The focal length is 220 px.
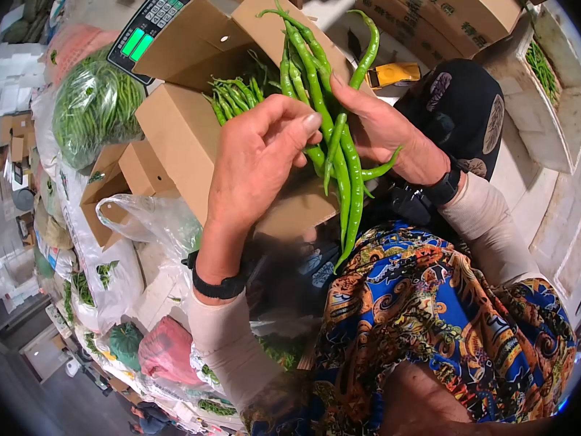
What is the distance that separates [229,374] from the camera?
0.722 ft

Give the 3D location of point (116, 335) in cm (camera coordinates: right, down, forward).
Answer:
(-140.1, 99.2, 121.6)

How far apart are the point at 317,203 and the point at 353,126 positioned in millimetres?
114

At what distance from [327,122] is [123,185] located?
721 mm

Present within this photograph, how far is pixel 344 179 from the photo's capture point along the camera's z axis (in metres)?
0.227

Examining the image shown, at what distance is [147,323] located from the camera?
126.5cm

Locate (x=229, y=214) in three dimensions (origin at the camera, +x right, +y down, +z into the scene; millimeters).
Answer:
(-47, -2, 168)

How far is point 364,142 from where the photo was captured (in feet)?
0.755

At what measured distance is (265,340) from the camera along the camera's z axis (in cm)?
81.3

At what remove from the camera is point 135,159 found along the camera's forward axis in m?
0.518

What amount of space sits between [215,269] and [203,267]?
0.013 meters

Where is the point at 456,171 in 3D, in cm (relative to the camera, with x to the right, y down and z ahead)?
(20.6, -5.4, 21.5)

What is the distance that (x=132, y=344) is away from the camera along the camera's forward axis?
1214mm

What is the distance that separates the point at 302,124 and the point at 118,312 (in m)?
1.216

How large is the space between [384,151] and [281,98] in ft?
0.415

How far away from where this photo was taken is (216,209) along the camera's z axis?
0.169m

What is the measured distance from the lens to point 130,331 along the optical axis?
49.16 inches
